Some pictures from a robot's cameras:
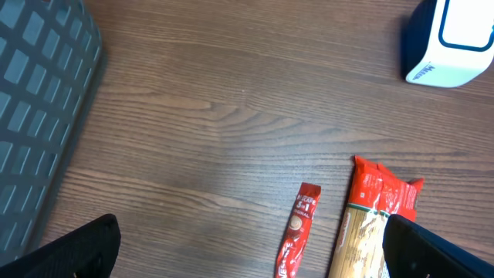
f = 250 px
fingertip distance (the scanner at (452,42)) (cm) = 37.9
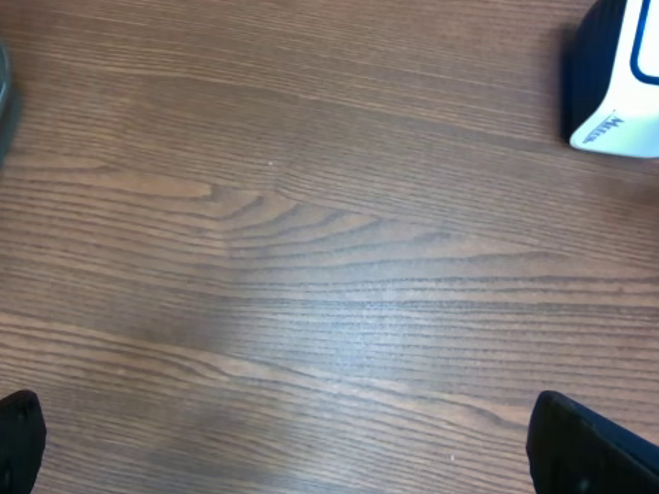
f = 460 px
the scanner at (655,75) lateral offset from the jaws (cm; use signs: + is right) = 26.5
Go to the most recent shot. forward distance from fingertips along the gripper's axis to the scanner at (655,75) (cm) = 27.4
